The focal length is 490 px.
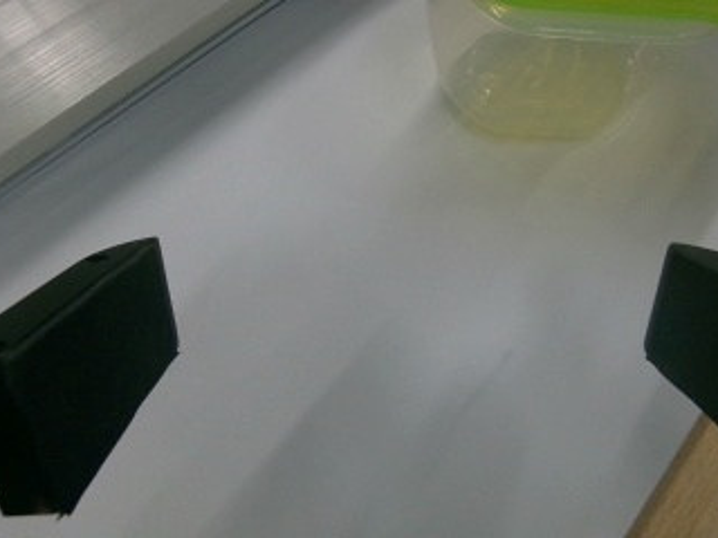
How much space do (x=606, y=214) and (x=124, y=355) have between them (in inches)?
5.53

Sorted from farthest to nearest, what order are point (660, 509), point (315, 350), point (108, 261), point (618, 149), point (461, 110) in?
point (461, 110) → point (618, 149) → point (315, 350) → point (660, 509) → point (108, 261)

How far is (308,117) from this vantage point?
19.8 centimetres

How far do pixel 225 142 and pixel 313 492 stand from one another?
138 mm

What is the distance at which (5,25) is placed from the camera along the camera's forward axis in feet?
0.81

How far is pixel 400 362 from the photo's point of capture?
0.14 m

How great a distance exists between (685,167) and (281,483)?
0.521 ft

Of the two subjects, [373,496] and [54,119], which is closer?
[373,496]

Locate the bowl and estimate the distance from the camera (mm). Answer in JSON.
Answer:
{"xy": [562, 79], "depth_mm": 187}

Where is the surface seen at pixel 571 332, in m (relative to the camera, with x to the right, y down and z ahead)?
(0.059, 0.018, 0.133)

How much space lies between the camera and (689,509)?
111 mm

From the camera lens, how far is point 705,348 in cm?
6.7

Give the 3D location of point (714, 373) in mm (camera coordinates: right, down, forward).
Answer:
(50, 15, 66)

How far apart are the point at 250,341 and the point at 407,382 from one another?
0.05 meters

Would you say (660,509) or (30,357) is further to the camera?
(660,509)

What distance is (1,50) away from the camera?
0.24 meters

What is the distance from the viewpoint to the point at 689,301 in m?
0.07

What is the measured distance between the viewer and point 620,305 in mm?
135
